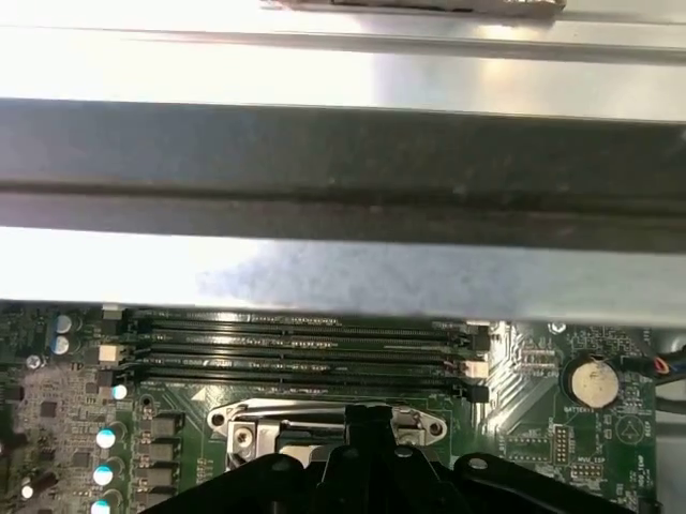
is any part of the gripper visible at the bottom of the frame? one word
yes
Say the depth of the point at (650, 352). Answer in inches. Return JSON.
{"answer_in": 6.9}
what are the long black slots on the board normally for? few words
holding memory modules
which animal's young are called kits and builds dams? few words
the beaver
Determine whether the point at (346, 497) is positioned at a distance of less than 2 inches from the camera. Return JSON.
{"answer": false}
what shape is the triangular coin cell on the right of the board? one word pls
round
